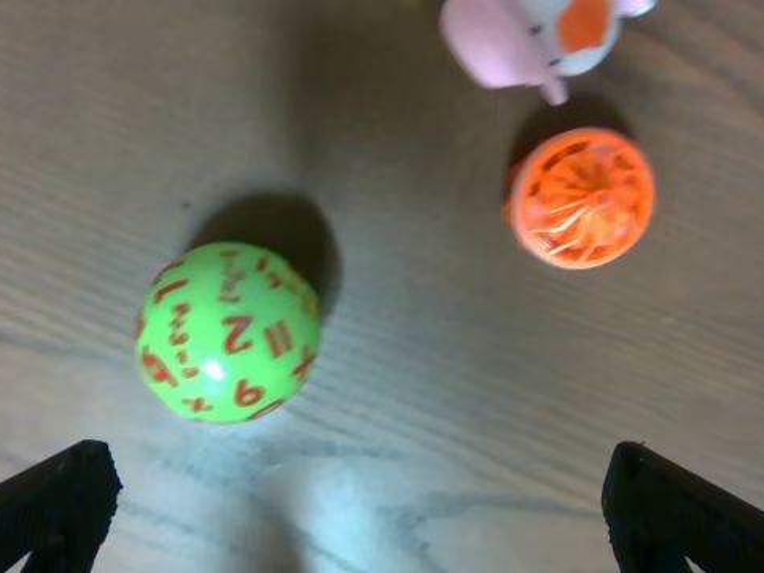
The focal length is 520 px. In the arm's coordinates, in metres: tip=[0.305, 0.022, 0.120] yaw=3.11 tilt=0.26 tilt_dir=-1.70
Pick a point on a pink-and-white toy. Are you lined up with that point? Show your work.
Pink-and-white toy: at (526, 42)
Going straight down, the gripper lands at: (340, 304)
Offset right in the image ≈ 0.058 m
Offset up in the image ≈ 0.096 m
Image right, in the arm's axes = (cos(yaw), sin(yaw)) = (cos(3.11), sin(3.11)) = (-1.000, 0.032)
Image up, in the arm's axes = (-sin(yaw), cos(yaw)) = (-0.032, -1.000)
Move = offset right × image right + offset up × image up = 0.058 × (-1.000, 0.032) + 0.096 × (-0.032, -1.000) = (-0.061, -0.094) m
Target = tip + move = (0.305, 0.022) + (-0.061, -0.094) = (0.244, -0.072) m
Length of the move = √((-0.061)² + (-0.094)²) = 0.112 m
Lined up (within 0.02 m)? 0.112 ≥ 0.02, so no
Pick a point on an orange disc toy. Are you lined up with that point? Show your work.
Orange disc toy: at (581, 191)
Going straight down, the gripper lands at: (340, 304)
Offset right in the image ≈ 0.087 m
Offset up in the image ≈ 0.050 m
Image right, in the arm's axes = (cos(yaw), sin(yaw)) = (cos(3.11), sin(3.11)) = (-1.000, 0.032)
Image up, in the arm's axes = (-sin(yaw), cos(yaw)) = (-0.032, -1.000)
Move = offset right × image right + offset up × image up = 0.087 × (-1.000, 0.032) + 0.050 × (-0.032, -1.000) = (-0.089, -0.047) m
Target = tip + move = (0.305, 0.022) + (-0.089, -0.047) = (0.216, -0.025) m
Length of the move = √((-0.089)² + (-0.047)²) = 0.101 m
Lined up (within 0.02 m)? 0.101 ≥ 0.02, so no
